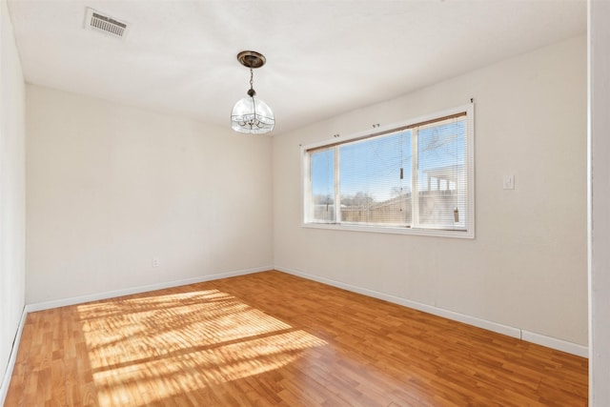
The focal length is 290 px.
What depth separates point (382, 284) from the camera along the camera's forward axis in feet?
12.4

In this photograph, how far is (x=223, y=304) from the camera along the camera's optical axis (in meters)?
3.60

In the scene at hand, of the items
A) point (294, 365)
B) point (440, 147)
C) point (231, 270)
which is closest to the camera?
point (294, 365)

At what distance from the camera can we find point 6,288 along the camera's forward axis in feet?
6.75

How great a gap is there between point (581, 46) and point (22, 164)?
530 cm

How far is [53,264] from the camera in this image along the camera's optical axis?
137 inches

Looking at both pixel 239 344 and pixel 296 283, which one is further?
pixel 296 283

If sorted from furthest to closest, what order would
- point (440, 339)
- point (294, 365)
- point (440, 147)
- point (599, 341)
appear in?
point (440, 147)
point (440, 339)
point (294, 365)
point (599, 341)

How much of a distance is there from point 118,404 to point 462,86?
3.90 metres

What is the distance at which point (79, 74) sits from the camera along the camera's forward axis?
10.1ft

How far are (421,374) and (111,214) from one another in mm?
4008

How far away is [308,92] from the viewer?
3537mm

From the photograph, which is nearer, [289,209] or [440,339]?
[440,339]

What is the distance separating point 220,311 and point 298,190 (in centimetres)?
245

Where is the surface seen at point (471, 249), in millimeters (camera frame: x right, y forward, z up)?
(1683, 2947, -463)

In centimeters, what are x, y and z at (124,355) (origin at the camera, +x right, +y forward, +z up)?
(-146, 235, -122)

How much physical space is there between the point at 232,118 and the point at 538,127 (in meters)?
2.71

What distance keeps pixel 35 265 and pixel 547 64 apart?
559 cm

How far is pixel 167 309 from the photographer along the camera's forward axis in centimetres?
344

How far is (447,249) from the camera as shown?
313 cm

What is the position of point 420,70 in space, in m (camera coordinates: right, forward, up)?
(1.16, 2.93, 1.34)

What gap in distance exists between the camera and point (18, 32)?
234 cm

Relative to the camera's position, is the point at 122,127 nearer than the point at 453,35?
No
